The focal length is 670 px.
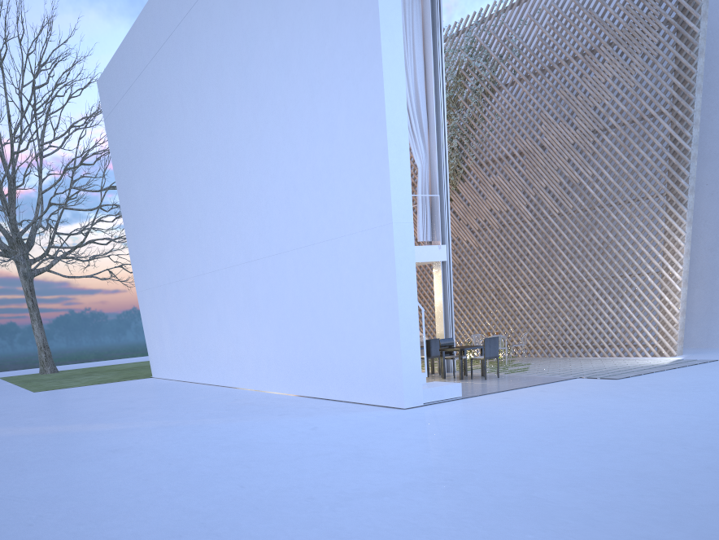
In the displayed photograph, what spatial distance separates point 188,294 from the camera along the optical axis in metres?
9.82

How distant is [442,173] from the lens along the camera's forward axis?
831 centimetres

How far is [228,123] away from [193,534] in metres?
6.05

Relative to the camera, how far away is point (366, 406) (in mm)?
5967

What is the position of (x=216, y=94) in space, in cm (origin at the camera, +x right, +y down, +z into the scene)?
(-147, -165, 826)

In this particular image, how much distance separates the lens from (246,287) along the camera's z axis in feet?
26.6

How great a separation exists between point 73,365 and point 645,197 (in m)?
16.9

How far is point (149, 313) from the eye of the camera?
11590 mm

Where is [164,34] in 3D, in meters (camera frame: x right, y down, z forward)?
(-2.21, -2.45, 9.39)

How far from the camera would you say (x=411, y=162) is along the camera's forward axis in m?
11.2

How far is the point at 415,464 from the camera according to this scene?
11.4ft

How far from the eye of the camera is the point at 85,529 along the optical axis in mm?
2751

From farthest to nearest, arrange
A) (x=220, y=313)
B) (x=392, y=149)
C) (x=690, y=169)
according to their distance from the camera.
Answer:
1. (x=220, y=313)
2. (x=690, y=169)
3. (x=392, y=149)

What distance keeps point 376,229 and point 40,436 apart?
11.1ft

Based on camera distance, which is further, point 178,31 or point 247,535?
point 178,31

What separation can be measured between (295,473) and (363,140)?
10.1 ft

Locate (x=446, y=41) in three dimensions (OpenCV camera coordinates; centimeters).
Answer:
(117, -279, 1090)

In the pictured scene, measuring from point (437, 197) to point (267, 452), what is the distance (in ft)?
15.4

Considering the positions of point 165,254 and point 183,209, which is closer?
point 183,209

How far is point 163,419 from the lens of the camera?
20.6ft

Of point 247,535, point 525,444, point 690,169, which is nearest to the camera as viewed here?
point 247,535

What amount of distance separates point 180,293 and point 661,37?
6385 millimetres

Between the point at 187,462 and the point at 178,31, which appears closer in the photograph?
the point at 187,462
